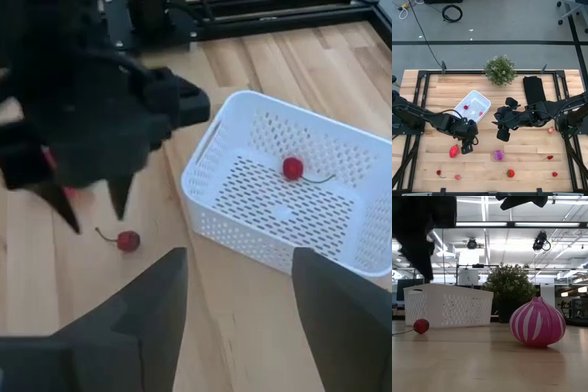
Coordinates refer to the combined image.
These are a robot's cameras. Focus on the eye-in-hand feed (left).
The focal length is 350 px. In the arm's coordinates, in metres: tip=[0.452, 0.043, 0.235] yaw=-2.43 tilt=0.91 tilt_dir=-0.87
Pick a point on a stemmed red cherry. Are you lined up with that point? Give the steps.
Stemmed red cherry: pixel (128, 240)
Going straight down, the gripper lands at: (221, 361)
Error right in the image ≈ -0.092 m
Error up in the image ≈ 0.109 m
Image right, in the arm's axes = (cos(yaw), sin(yaw)) = (cos(-2.43), sin(-2.43)) = (-0.757, -0.653)
Image up, in the arm's axes = (-sin(yaw), cos(yaw)) = (0.653, -0.757)
Move = error right × image right + error up × image up = -0.092 × (-0.757, -0.653) + 0.109 × (0.653, -0.757) = (0.141, -0.022) m
Target = tip + move = (0.452, 0.043) + (0.141, -0.022) = (0.593, 0.021) m
Distance to move = √(0.141² + (-0.022)²) = 0.143 m
Lined up (within 0.02 m)? 0.143 ≥ 0.02, so no
